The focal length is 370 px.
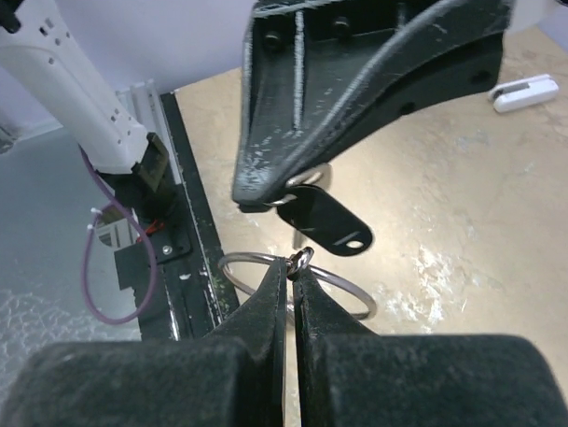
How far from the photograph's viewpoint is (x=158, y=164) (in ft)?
1.638

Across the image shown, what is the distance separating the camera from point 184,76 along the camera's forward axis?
76.1cm

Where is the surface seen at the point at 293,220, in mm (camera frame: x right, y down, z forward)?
(4, 3, 149)

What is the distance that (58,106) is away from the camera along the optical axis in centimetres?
36.2

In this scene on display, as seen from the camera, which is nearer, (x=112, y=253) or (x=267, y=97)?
(x=267, y=97)

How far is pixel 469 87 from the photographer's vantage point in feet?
0.512

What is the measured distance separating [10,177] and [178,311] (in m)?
0.428

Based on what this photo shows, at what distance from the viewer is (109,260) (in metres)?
0.561

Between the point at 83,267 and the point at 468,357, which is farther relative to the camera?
the point at 83,267

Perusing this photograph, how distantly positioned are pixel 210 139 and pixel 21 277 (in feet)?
1.213

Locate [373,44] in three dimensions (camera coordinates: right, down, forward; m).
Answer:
(0.036, -0.067, 0.146)

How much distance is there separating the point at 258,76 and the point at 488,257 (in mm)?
466

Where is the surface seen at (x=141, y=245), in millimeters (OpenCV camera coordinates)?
(-219, 49, 566)

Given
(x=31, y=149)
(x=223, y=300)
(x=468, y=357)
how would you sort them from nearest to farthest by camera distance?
(x=468, y=357) → (x=223, y=300) → (x=31, y=149)

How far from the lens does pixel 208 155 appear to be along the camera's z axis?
64.4 centimetres

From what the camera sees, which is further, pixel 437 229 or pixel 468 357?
pixel 437 229

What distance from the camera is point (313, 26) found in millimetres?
150

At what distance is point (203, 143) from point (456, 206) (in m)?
0.433

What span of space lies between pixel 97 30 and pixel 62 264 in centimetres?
39.6

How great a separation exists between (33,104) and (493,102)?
830 millimetres

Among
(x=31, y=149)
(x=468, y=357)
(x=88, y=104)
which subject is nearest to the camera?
(x=468, y=357)

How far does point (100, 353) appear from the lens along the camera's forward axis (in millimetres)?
33

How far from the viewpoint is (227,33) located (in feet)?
2.346
